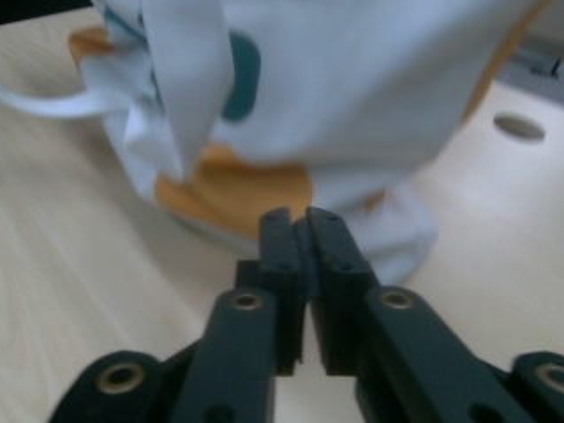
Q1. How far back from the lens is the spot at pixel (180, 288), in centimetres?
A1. 22.8 cm

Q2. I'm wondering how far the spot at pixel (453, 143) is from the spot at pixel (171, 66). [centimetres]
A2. 30.9 cm

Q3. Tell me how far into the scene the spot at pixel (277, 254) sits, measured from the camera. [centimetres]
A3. 8.1 cm

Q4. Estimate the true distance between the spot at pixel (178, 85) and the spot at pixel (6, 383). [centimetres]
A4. 17.3 cm

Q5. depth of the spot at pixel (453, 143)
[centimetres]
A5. 36.1 cm

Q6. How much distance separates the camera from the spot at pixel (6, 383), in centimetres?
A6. 18.1 cm

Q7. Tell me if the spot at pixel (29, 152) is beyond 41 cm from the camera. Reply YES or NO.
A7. NO

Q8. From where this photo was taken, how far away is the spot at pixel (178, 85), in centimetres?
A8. 12.5 cm

